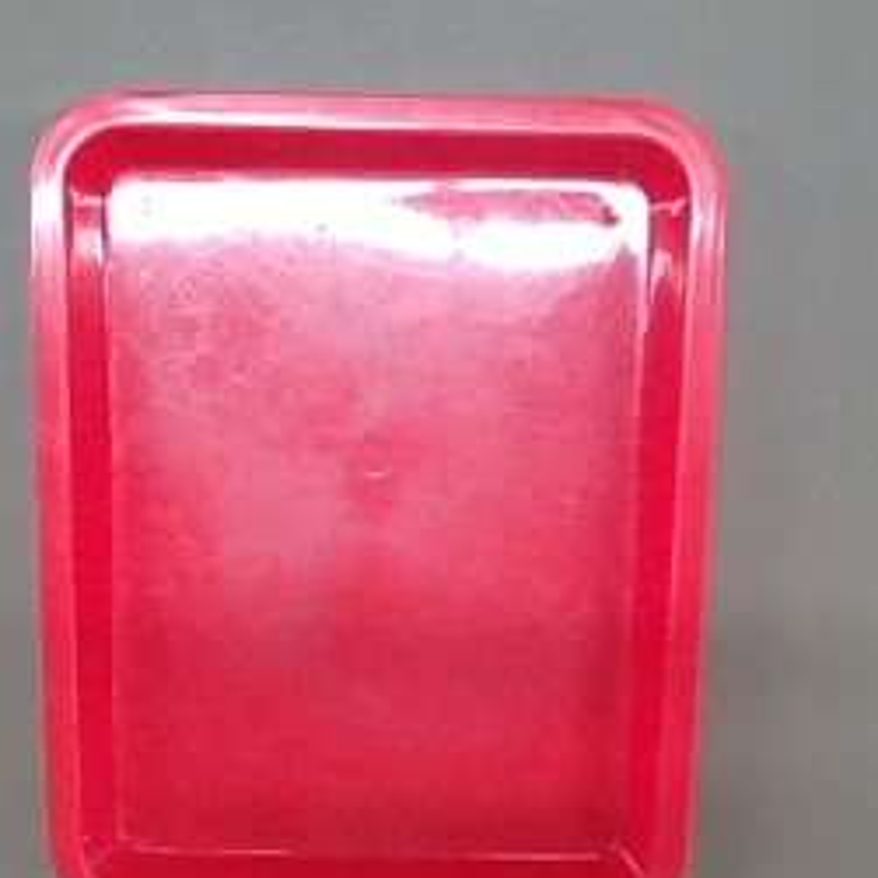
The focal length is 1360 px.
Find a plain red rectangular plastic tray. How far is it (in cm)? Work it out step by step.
Location: (379, 351)
Opposite edges: (39, 509), (704, 518)
Size in pixels = √((704 − 39)² + (518 − 509)²) = 665 px
Real size ≈ 26.3 cm
Depth = focal length × real size / size in pixels = 1360 × 26.3 / 665 = 53.8 cm
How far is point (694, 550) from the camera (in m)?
0.544
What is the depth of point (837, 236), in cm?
54.2
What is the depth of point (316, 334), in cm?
54.8
